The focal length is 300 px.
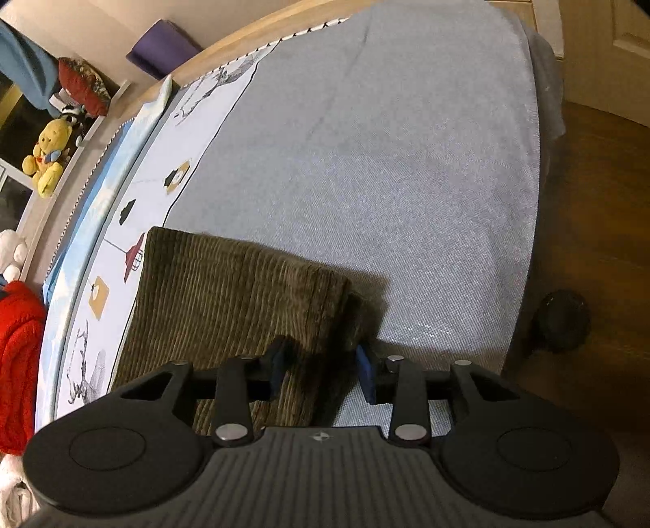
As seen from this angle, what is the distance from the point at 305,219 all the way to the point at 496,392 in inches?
8.09

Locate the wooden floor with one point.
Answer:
(601, 203)

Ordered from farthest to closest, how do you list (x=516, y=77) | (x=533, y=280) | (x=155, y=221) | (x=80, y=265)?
(x=80, y=265) > (x=155, y=221) > (x=516, y=77) > (x=533, y=280)

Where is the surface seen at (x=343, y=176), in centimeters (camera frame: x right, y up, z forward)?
(1.6, 8.0, 24.7)

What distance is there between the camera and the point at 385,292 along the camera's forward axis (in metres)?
0.192

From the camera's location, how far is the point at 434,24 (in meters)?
0.263

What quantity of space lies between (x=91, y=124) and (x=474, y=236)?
5.569 feet

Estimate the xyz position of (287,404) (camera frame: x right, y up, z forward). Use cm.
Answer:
(-2.0, -7.1, 15.3)

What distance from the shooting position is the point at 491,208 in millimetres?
173

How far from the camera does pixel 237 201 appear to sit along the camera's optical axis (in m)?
0.317

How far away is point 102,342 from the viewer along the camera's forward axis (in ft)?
1.333

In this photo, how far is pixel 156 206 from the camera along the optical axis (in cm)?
44.7

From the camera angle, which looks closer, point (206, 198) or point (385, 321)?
point (385, 321)

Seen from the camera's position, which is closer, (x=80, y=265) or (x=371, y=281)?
(x=371, y=281)

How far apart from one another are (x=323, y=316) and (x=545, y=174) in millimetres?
177

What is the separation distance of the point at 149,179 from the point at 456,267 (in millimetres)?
589

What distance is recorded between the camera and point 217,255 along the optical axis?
212mm

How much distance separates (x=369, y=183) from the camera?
23.0 cm
